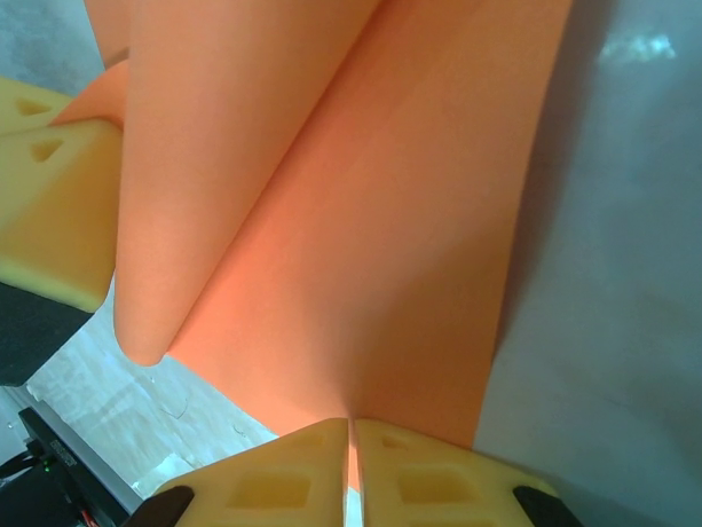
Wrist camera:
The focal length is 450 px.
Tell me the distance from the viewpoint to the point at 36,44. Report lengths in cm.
11.7 cm

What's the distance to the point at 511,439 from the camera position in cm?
6.7 cm

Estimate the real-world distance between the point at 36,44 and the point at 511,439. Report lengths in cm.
14.4 cm

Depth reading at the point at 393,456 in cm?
7.2 cm

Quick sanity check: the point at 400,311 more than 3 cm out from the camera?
yes

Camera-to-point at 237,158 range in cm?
6.4 cm

